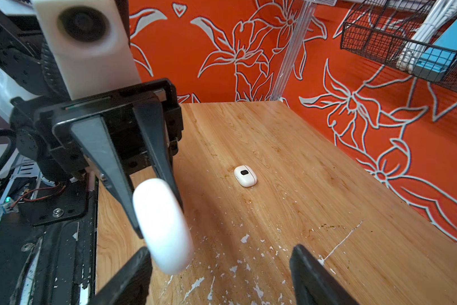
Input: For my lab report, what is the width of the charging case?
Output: 2.2 cm
